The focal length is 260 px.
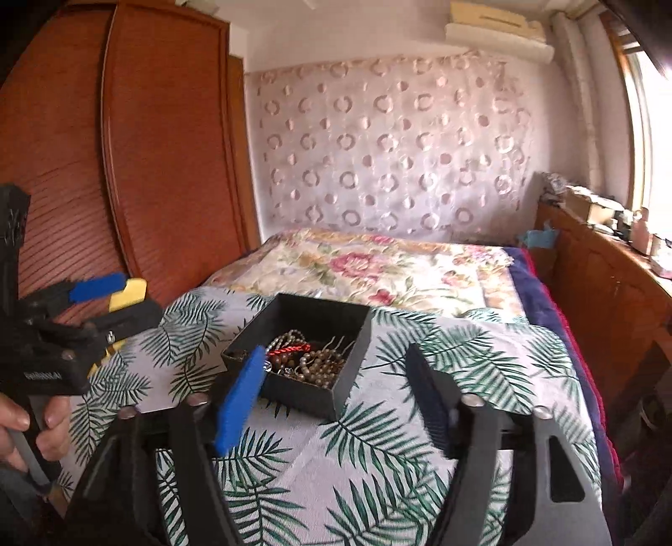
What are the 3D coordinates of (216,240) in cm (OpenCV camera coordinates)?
(-59.8, -21.5, 120.5)

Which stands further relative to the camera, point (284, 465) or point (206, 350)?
point (206, 350)

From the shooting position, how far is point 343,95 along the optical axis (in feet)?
5.401

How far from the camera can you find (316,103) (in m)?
1.731

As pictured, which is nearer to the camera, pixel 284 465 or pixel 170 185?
pixel 284 465

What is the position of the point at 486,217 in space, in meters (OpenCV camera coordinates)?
(1.199, -0.521, 1.748)

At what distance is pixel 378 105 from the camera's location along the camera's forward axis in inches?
63.75

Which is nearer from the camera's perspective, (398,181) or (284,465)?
(284,465)

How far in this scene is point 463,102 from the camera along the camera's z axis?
1400mm

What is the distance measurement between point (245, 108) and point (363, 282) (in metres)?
2.027

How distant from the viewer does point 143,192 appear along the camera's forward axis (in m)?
0.740

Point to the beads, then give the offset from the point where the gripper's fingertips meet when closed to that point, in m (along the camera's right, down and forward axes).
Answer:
[319,361], offset (-0.017, 0.048, 0.141)

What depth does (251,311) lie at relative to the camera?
410 mm

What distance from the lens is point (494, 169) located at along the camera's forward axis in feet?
5.110

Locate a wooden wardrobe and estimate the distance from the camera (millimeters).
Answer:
[147, 168], 729 millimeters

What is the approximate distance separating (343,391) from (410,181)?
1.935m

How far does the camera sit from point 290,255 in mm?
1267

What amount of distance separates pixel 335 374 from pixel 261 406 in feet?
0.289

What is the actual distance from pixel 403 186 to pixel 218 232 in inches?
55.60
